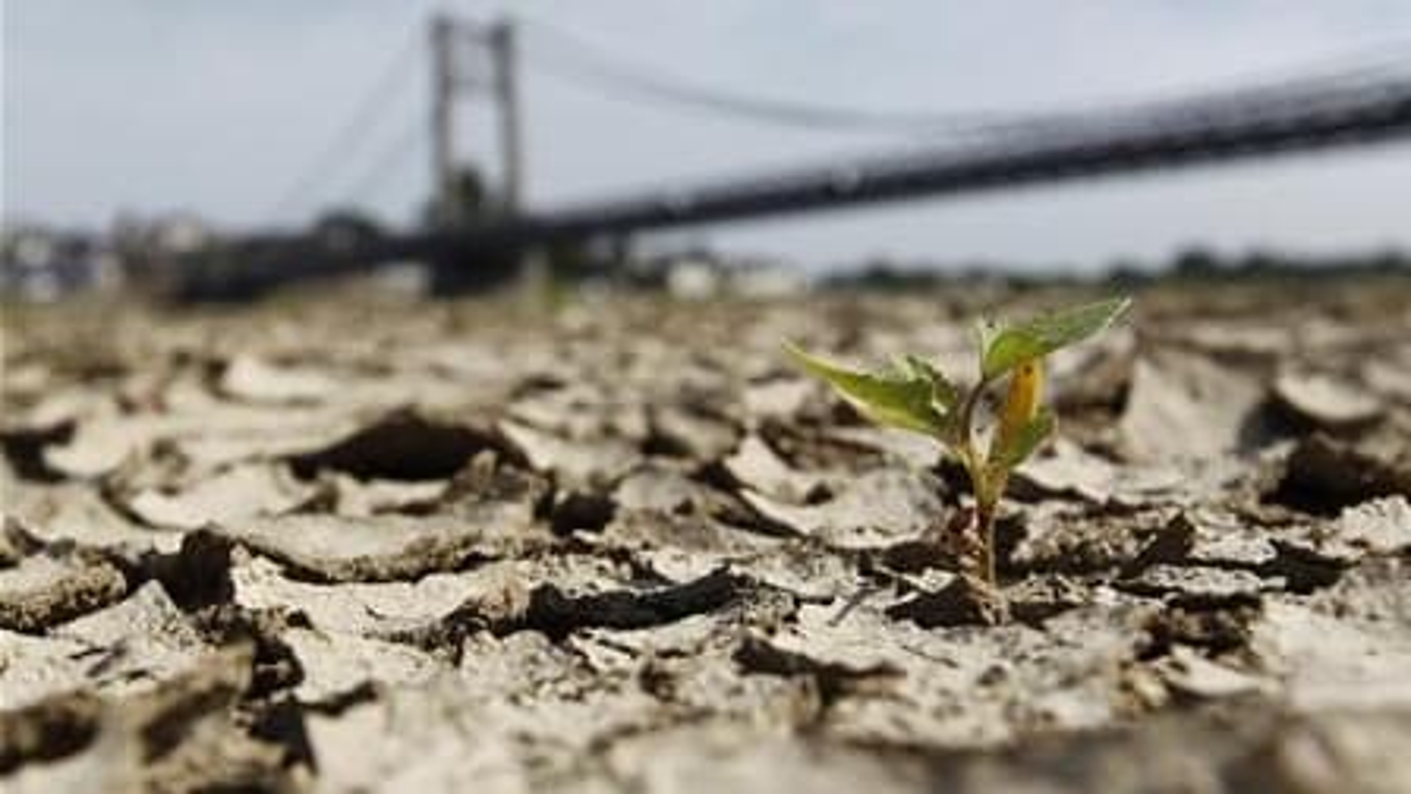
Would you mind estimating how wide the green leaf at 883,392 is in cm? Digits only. 1.4
